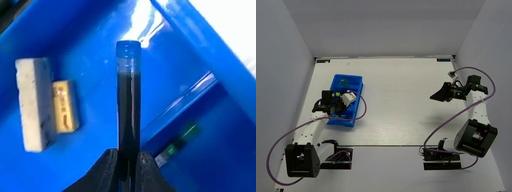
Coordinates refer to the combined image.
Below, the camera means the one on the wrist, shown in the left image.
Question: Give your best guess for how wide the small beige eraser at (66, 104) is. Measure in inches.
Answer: 0.6 in

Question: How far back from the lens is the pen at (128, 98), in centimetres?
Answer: 13.2 cm

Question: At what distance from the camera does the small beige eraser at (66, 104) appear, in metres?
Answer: 0.207 m

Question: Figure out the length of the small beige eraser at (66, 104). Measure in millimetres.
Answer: 33 mm

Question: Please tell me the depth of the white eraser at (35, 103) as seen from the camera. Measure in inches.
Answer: 7.4 in

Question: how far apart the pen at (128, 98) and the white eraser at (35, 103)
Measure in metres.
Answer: 0.079 m

